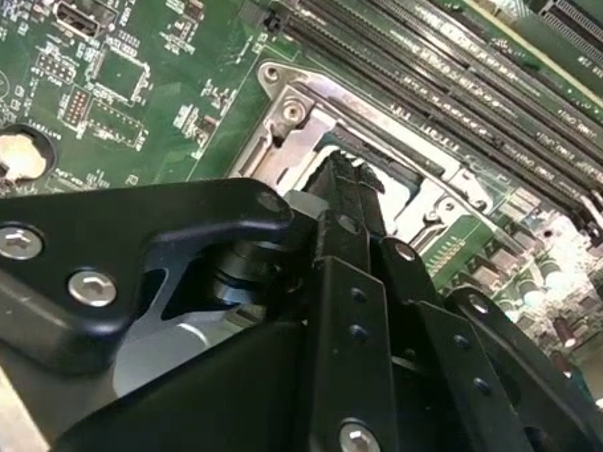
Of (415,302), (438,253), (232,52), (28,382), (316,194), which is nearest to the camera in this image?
(28,382)

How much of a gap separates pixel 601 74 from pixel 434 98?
55 millimetres

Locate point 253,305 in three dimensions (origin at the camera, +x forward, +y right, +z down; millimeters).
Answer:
(111, -10, 17)

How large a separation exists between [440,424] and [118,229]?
5.8 centimetres

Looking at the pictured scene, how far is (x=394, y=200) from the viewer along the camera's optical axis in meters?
0.197

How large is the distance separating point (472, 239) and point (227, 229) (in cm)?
14.2

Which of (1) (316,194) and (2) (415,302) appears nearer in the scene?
(2) (415,302)

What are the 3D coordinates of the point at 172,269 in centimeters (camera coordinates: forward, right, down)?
(9.2, -2.2, 0.8)

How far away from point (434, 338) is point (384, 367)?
1.7 cm

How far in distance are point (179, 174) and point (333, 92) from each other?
0.225 feet

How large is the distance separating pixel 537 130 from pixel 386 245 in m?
0.094

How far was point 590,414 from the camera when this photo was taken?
95 mm

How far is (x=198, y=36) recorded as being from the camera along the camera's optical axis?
17.5cm

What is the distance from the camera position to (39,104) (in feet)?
0.633

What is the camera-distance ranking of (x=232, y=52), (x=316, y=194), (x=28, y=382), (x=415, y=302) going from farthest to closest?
(x=232, y=52)
(x=316, y=194)
(x=415, y=302)
(x=28, y=382)

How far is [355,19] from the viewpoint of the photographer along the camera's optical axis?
16.5 cm

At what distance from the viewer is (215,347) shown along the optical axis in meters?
0.078

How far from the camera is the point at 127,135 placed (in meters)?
0.198

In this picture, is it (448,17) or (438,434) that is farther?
(448,17)

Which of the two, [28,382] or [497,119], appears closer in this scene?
[28,382]

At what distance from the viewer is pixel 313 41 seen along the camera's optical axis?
0.171 meters

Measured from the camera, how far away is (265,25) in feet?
0.515

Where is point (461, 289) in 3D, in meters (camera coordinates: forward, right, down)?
(0.122, 0.037, 0.015)
